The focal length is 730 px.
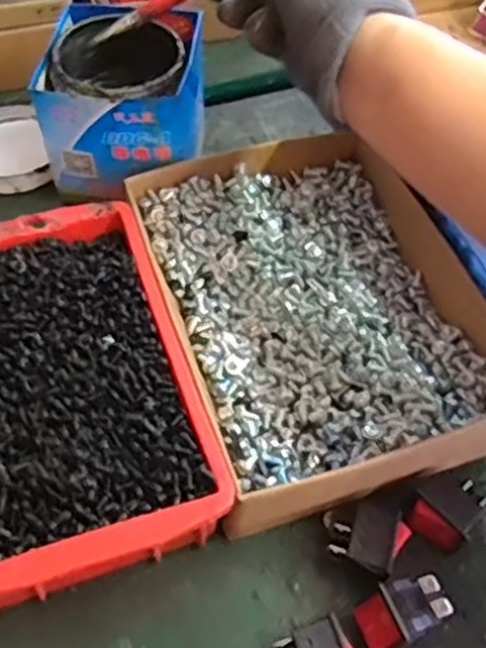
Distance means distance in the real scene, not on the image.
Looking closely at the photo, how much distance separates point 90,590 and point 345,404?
158 millimetres

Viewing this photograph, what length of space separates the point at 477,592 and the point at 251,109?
36.6cm

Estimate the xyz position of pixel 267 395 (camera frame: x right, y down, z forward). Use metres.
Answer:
(0.013, 0.037, 0.397)

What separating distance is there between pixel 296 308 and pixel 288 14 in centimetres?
17.0

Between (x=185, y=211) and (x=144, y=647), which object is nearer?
(x=144, y=647)

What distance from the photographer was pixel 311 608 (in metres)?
0.366

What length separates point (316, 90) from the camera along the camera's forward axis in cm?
34.1

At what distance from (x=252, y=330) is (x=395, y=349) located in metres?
0.080

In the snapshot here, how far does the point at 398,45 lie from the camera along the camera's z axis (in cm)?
30.3

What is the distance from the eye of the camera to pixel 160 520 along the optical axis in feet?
1.068

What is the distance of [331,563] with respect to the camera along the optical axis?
0.377 meters

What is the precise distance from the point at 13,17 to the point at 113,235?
0.219 metres

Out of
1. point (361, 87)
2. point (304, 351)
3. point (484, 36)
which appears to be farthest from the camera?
point (484, 36)

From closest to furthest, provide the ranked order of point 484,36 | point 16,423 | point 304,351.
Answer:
point 16,423, point 304,351, point 484,36

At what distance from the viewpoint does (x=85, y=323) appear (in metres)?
0.388

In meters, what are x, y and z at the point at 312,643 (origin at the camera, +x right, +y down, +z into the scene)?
(0.030, 0.137, 0.335)

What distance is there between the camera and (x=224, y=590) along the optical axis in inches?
14.35

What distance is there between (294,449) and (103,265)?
14.2 cm

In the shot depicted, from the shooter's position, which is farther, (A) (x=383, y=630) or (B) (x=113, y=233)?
(B) (x=113, y=233)

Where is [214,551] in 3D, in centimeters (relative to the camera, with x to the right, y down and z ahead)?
(-1.4, 11.1, 37.3)

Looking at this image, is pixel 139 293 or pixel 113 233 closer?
pixel 139 293

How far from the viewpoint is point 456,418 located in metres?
0.390

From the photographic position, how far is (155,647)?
34.7 centimetres
